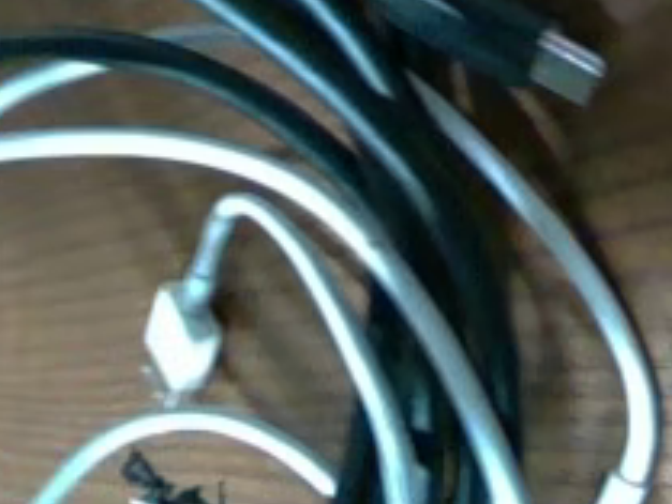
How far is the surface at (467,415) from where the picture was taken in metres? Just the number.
0.11
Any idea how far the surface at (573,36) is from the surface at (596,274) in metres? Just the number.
0.03
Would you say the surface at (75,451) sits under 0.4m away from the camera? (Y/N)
Y.
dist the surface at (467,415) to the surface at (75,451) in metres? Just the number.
0.15
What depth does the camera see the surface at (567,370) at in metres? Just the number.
0.12
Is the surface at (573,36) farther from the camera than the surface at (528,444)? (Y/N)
N.
